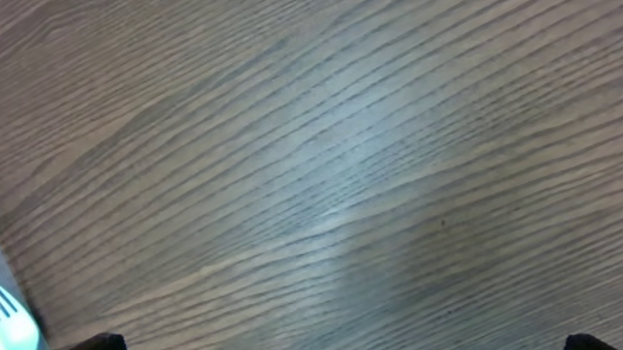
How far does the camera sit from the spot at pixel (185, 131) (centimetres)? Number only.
32.3

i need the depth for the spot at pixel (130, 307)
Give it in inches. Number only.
13.0

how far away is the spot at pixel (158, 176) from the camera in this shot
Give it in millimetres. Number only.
326

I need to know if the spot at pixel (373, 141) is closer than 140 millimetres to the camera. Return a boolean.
False

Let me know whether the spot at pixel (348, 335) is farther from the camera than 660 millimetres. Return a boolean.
False

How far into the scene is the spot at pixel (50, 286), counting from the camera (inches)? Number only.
13.4

